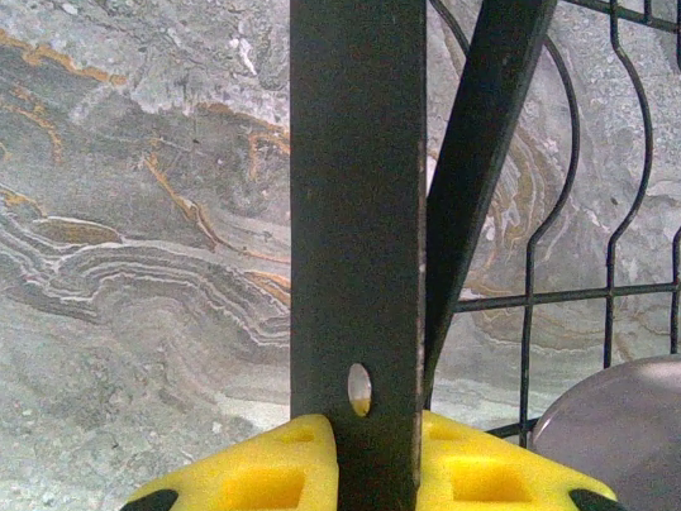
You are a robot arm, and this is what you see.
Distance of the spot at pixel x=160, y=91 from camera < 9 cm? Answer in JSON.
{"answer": false}
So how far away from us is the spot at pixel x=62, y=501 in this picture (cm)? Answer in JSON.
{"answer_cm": 11.3}
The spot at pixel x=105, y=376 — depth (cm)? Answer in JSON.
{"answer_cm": 11.6}
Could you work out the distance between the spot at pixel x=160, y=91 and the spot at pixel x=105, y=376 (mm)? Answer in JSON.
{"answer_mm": 67}
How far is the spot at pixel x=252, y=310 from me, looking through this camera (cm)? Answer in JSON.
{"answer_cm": 12.9}
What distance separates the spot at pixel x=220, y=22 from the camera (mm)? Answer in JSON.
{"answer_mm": 124}
